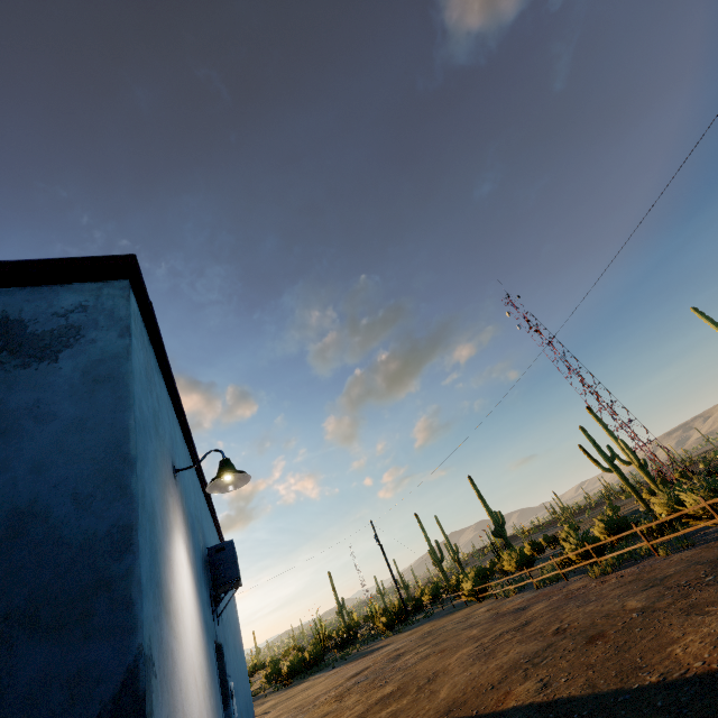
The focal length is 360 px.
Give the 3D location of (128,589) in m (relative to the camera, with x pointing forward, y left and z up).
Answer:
(1.86, 1.19, -1.19)

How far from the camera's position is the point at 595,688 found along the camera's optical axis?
4.40 m

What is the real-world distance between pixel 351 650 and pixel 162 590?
3339 cm

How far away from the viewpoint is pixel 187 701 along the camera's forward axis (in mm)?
2459

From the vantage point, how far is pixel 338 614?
216ft

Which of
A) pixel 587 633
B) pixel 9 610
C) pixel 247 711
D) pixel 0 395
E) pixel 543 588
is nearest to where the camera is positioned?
pixel 9 610

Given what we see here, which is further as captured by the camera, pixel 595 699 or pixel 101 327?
pixel 595 699

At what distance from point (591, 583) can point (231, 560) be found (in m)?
12.1

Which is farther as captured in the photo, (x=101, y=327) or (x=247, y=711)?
(x=247, y=711)

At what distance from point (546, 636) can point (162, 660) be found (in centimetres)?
840

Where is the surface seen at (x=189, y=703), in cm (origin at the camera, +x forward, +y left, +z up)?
(248, 117, -238)

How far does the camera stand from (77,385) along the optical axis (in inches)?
99.3

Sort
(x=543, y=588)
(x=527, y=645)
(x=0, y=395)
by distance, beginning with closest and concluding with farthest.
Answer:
1. (x=0, y=395)
2. (x=527, y=645)
3. (x=543, y=588)

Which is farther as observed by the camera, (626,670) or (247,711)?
(247,711)

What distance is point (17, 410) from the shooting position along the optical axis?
7.66ft

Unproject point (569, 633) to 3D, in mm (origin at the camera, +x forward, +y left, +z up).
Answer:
(6926, -4058, -5292)

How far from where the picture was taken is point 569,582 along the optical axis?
1462 centimetres

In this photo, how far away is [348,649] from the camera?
3111 cm

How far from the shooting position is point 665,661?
4.20 m

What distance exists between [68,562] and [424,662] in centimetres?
1283

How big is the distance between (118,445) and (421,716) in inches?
305

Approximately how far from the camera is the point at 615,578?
10.6 meters

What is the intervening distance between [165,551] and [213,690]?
2.27 meters
